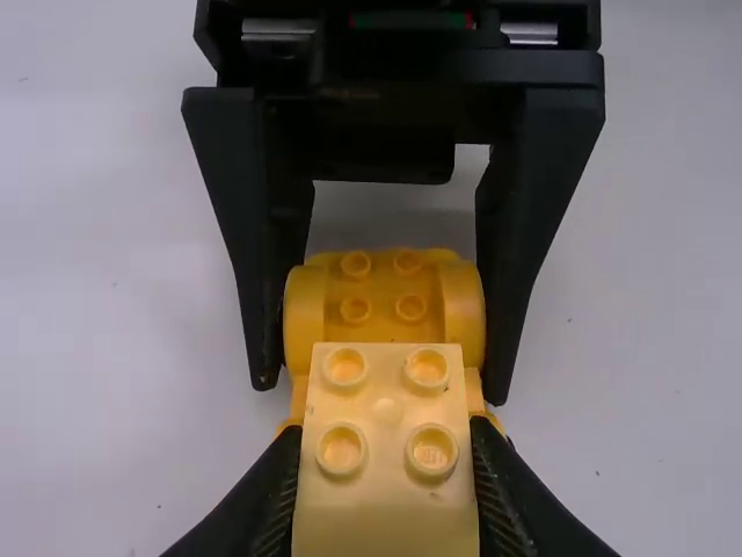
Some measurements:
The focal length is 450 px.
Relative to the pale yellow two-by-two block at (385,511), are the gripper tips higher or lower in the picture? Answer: higher
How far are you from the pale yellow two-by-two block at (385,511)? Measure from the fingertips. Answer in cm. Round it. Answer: 2 centimetres
